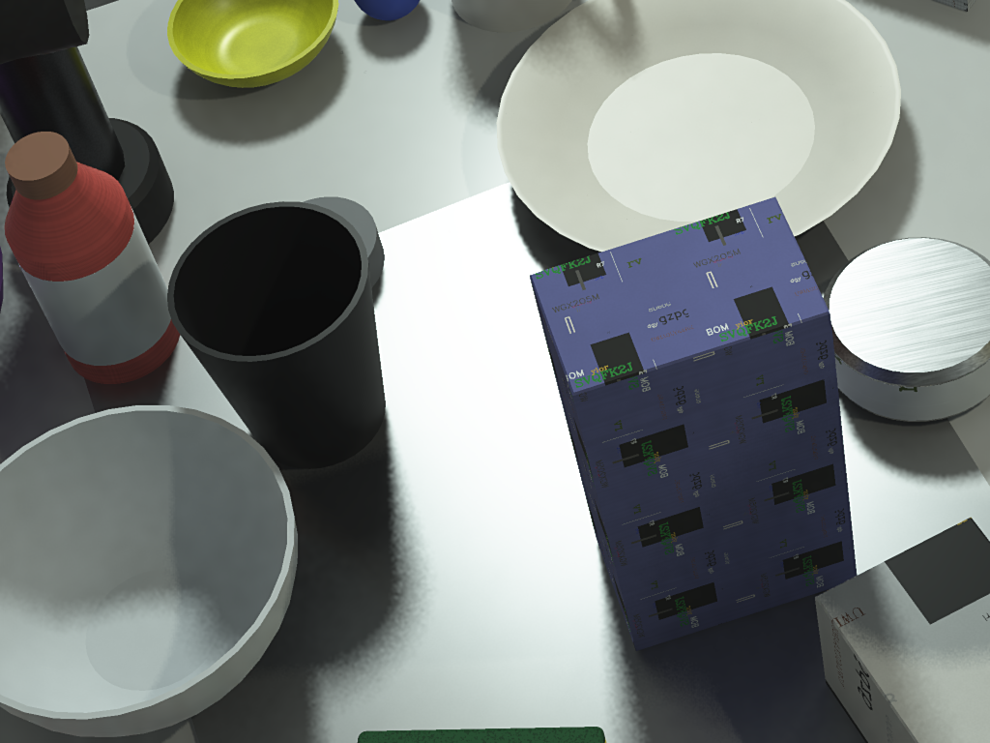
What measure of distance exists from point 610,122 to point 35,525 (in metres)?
0.355

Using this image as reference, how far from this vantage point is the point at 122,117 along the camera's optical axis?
1.273 m

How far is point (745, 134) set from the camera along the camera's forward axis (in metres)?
1.178

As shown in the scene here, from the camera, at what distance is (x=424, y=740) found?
0.976 metres

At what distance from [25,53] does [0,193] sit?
16.7 cm

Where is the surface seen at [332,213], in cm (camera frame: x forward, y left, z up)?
(106.2, 7.3, 7.1)

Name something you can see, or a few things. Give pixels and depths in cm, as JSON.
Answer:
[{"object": "bowl", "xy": [138, 569], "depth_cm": 108.0}, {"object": "can", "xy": [913, 329], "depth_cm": 104.8}]

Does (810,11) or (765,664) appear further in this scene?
(810,11)

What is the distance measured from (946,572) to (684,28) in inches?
15.63

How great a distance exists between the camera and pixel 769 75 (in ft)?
3.936

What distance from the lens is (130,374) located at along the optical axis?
45.35 inches

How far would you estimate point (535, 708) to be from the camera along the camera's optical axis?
1.005m

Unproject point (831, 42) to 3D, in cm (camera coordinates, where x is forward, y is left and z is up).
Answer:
(119.0, -16.9, 16.6)

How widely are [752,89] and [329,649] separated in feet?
1.207

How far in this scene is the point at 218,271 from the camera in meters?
1.080

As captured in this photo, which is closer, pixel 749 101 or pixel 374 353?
pixel 374 353

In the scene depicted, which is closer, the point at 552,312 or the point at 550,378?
the point at 552,312

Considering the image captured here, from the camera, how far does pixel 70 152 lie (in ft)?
3.512
